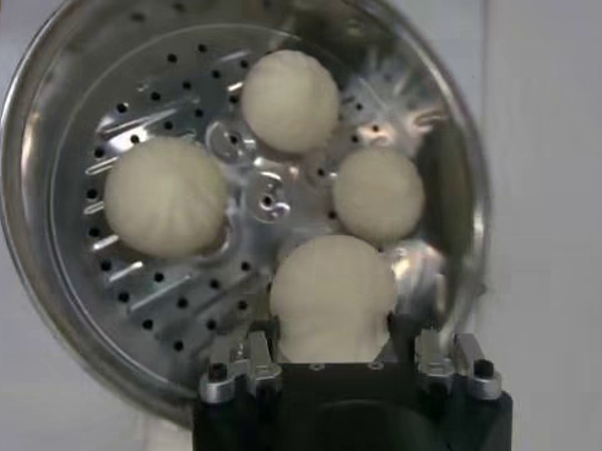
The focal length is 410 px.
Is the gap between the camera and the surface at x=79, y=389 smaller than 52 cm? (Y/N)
Y
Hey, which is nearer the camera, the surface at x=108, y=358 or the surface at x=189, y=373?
The surface at x=108, y=358
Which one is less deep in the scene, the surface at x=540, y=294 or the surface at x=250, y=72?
The surface at x=250, y=72
